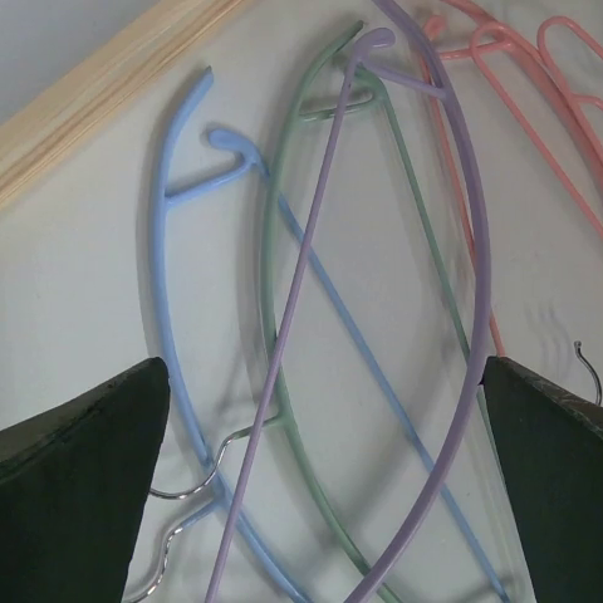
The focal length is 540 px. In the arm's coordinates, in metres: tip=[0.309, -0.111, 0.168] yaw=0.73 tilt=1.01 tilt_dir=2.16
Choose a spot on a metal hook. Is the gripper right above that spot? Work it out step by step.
Metal hook: pixel (578, 352)
Spot straight below the gripper: (264, 367)
Gap right in the picture ~ 0.203 m
Gap up in the picture ~ 0.008 m
Picture right, in the arm's axes = (cos(yaw), sin(yaw)) = (cos(0.73), sin(0.73)) = (0.745, 0.667)
Picture up, in the arm's axes = (-sin(yaw), cos(yaw)) = (-0.667, 0.745)
Move = gap right * picture right + gap up * picture up = 0.203 * (0.745, 0.667) + 0.008 * (-0.667, 0.745) = (0.146, 0.141) m
New position = tip + move = (0.309, -0.111) + (0.146, 0.141) = (0.455, 0.030) m
Distance to move = sqrt(0.146**2 + 0.141**2) = 0.203 m
Lined up (within 0.02 m)? 0.203 >= 0.02, so no
